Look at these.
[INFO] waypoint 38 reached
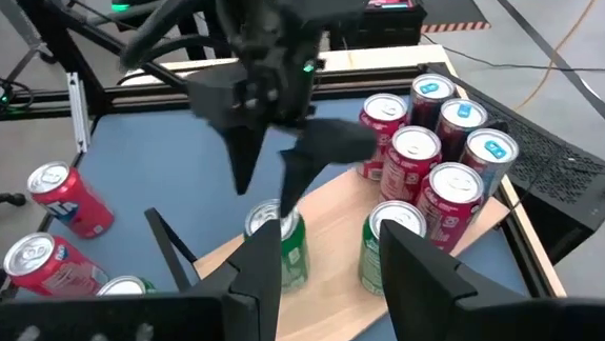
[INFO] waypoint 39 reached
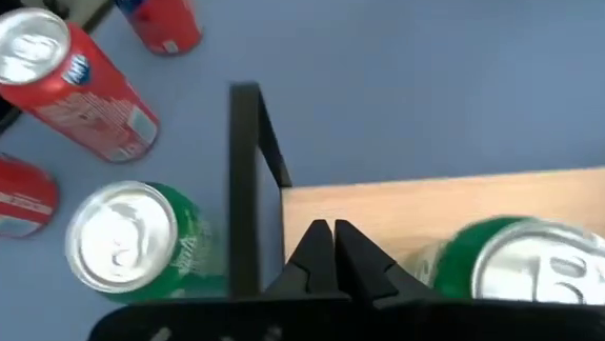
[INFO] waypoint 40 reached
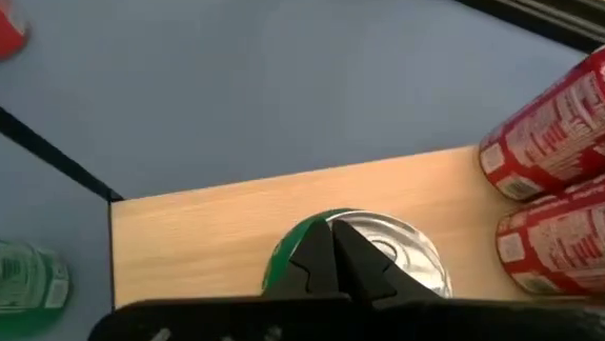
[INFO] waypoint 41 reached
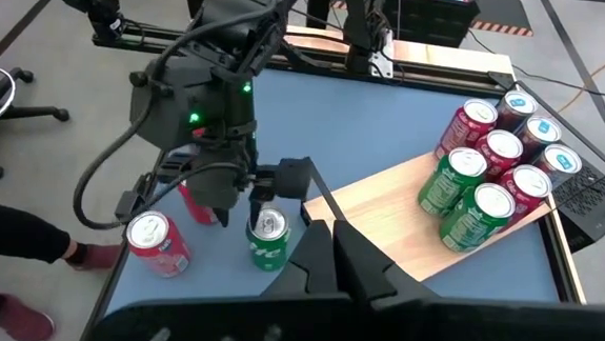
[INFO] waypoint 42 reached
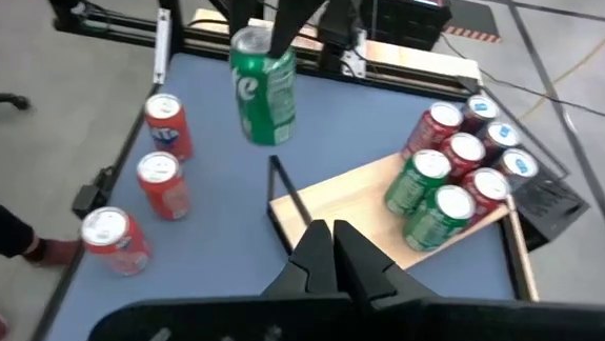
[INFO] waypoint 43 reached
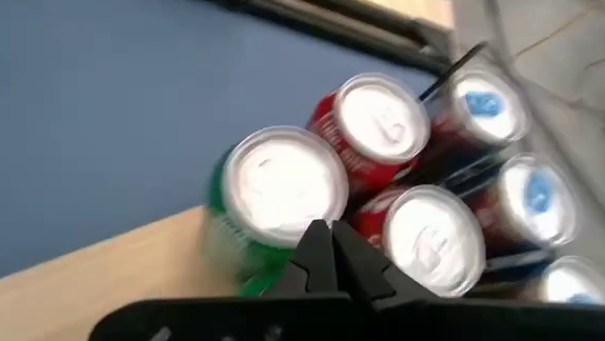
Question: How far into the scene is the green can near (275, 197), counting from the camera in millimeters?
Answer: 144 millimeters

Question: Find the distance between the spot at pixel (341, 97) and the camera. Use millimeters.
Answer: 181 millimeters

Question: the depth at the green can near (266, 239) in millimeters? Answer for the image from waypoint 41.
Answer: 462 millimeters

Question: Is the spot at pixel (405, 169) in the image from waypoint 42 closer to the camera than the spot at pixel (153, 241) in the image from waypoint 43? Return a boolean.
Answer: False

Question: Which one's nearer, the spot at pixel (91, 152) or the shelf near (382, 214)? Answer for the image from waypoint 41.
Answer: The shelf near (382, 214)

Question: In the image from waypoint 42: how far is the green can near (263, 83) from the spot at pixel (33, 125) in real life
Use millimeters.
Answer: 1819 millimeters

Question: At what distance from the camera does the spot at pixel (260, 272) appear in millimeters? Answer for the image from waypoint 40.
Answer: 220 millimeters

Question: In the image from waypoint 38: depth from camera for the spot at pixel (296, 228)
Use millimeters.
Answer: 346 millimeters

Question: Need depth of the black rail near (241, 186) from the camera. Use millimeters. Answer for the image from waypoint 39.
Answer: 116 millimeters

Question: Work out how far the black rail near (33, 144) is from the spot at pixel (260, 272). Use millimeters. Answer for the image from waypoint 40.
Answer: 140 millimeters

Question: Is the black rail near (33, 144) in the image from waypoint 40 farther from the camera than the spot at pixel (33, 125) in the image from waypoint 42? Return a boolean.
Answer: False

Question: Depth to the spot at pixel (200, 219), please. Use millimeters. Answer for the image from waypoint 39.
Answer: 195 millimeters

